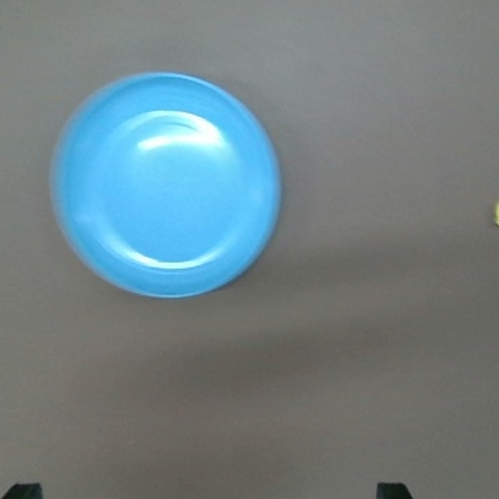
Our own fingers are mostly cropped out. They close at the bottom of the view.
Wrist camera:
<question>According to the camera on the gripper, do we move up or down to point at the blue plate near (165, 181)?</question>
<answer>Up.</answer>
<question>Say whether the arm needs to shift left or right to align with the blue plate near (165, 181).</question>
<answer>Easy: left.</answer>
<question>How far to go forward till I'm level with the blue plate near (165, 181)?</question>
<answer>Looks like 363 mm.</answer>
